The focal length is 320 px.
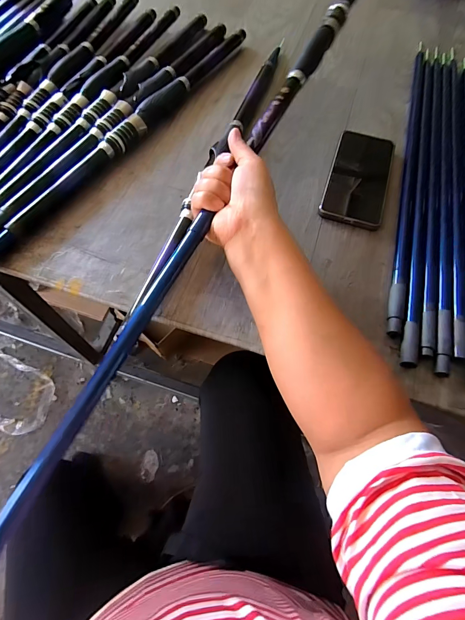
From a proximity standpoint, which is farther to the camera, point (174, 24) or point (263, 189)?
point (174, 24)

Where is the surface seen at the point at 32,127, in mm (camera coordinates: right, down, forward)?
(-270, -247, 435)

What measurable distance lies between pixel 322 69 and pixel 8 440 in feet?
4.23

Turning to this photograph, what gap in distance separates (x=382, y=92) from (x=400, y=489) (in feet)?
1.93

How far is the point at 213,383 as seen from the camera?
1.638 feet

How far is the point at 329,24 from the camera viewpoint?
0.43 metres

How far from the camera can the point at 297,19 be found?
627 mm

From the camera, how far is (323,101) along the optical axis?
0.51 meters

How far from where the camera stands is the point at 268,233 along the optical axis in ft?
0.92

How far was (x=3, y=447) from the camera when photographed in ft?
3.35

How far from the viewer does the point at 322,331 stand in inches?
10.22

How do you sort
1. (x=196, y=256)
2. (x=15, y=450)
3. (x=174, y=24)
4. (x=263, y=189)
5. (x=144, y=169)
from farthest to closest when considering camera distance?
(x=15, y=450)
(x=174, y=24)
(x=144, y=169)
(x=196, y=256)
(x=263, y=189)

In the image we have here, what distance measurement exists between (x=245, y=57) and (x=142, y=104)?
243 mm

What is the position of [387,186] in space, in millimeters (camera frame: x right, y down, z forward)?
(207, -165, 431)

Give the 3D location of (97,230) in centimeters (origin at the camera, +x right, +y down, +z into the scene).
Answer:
(-16.2, -9.6, 38.8)

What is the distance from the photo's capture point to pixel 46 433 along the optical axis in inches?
40.76

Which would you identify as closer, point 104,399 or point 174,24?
point 174,24

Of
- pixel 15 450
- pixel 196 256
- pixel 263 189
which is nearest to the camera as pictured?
pixel 263 189

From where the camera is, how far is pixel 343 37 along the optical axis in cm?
60.5

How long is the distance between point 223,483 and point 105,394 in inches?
29.44

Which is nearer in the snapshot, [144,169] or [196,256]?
[196,256]

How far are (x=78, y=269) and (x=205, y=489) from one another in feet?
1.13

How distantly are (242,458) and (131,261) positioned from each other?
0.985 feet
